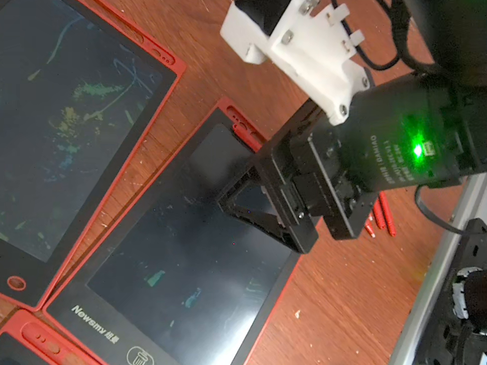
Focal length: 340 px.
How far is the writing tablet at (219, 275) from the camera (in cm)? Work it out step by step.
Real size ≈ 13.8 cm
Edges: (132, 204), (268, 315)
Size in the image = sqrt((268 - 132)^2 + (315 - 204)^2) = 176 px
Depth = focal length * real size / size in the image = 340 * 13.8 / 176 = 26.7 cm
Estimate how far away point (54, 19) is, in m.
0.264
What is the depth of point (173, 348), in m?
0.245
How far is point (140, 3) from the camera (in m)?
0.300
